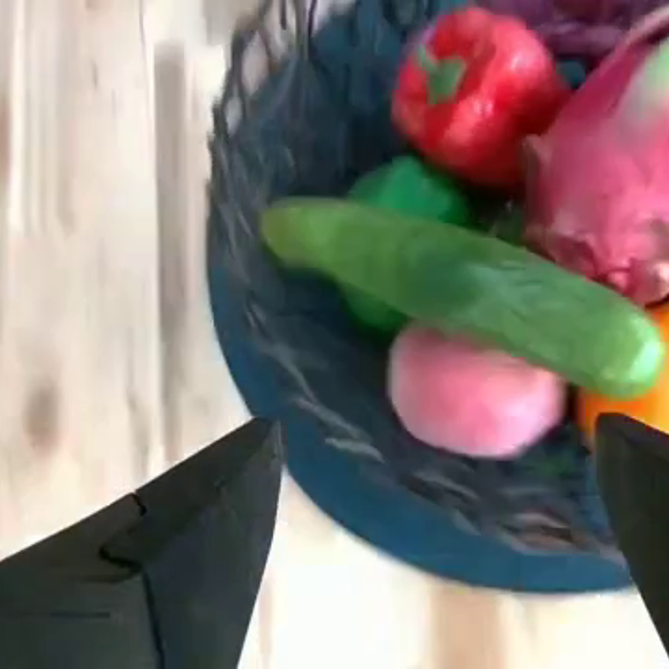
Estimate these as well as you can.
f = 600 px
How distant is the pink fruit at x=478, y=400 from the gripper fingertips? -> 12.1 cm
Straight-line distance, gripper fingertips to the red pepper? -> 18.1 cm
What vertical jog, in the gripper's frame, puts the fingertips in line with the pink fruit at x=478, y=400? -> down 4.8 cm
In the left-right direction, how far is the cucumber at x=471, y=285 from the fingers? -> right 1.7 cm
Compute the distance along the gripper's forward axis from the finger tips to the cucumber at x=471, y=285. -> 10.0 cm
